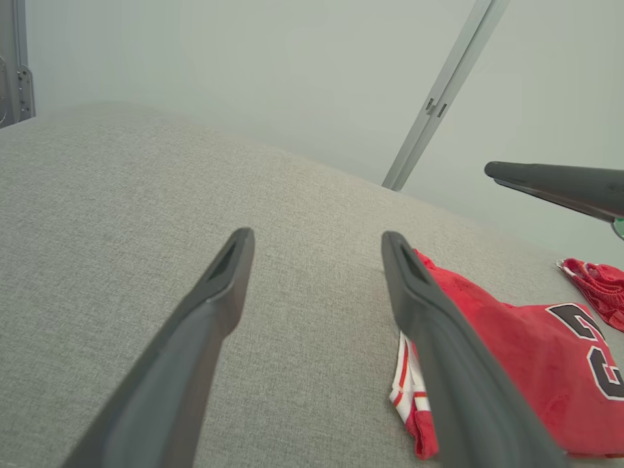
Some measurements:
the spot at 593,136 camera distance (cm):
79.5
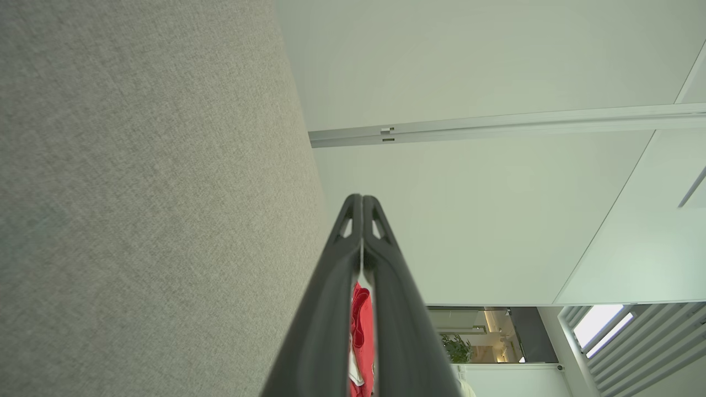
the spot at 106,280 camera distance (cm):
11.5
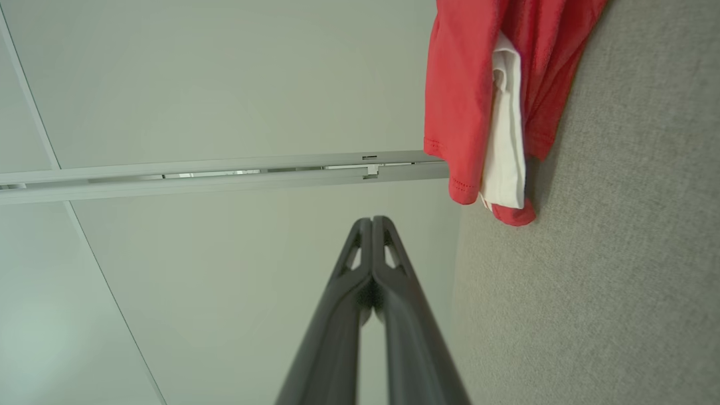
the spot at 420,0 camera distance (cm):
62.4
